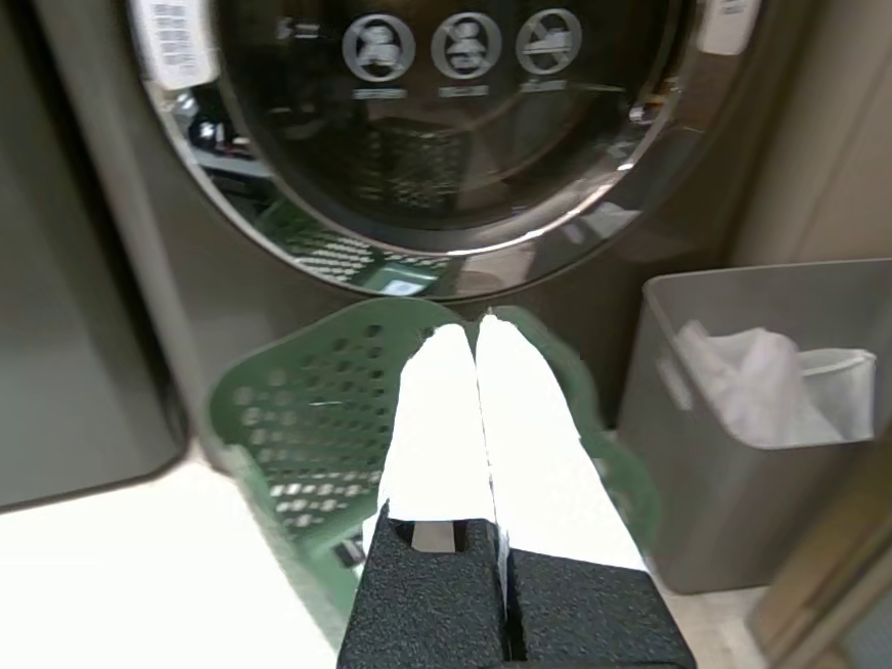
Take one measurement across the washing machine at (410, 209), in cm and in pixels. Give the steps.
Physical span: about 67.3 cm
Opposite edges: (113, 209), (740, 209)
Span in the image = 740 - 113 = 627 px
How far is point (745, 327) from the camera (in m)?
0.797
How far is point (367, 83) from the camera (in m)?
0.567
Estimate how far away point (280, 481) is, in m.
0.759
